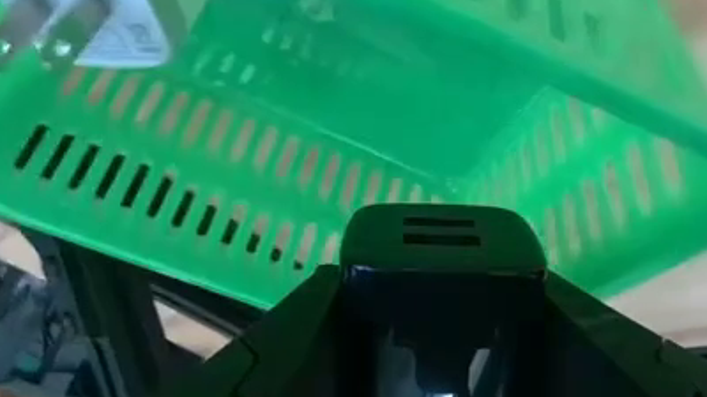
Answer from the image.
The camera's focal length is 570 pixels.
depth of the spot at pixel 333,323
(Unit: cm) roughly 8.5 cm
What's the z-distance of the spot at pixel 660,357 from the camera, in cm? roughly 6.8 cm
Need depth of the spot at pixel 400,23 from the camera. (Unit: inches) roughly 5.6 in
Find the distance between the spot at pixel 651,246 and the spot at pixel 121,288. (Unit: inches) roughly 6.8 in
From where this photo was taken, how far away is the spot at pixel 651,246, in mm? roughly 103 mm
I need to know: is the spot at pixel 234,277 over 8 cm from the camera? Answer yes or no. yes
